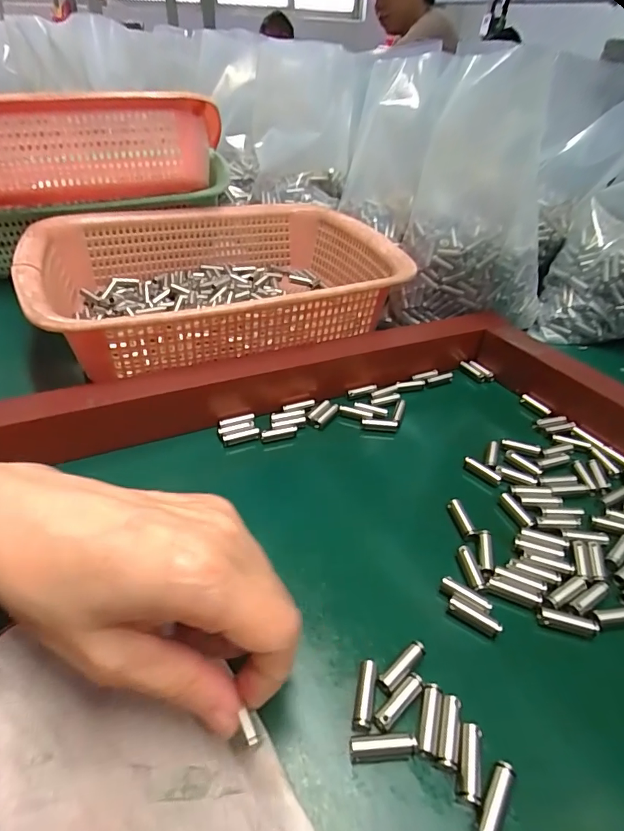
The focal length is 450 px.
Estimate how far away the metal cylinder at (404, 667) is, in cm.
19.2
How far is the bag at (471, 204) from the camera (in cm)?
38.7
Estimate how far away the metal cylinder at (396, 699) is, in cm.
18.1
